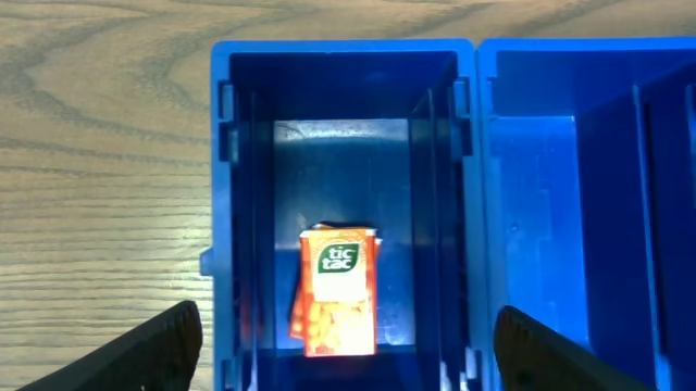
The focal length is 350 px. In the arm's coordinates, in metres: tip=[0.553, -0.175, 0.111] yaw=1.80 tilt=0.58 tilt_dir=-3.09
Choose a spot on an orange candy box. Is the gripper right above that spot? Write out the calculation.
Orange candy box: at (338, 292)
Spot straight below the gripper: (334, 290)
Gap right in the picture ≈ 0.003 m
Gap up in the picture ≈ -0.001 m
Picture right, in the arm's axes = (cos(yaw), sin(yaw)) = (cos(1.80), sin(1.80)) = (-0.227, 0.974)
Picture up, in the arm's axes = (-sin(yaw), cos(yaw)) = (-0.974, -0.227)
Move = gap right · picture right + gap up · picture up = 0.003 · (-0.227, 0.974) + (-0.001) · (-0.974, -0.227) = (0.000, 0.003) m
Target = tip + move = (0.553, -0.175) + (0.000, 0.003) = (0.553, -0.172) m
Length of the move = √(0.000² + 0.003²) = 0.003 m
Lined up (within 0.02 m)? 0.003 < 0.02, so yes
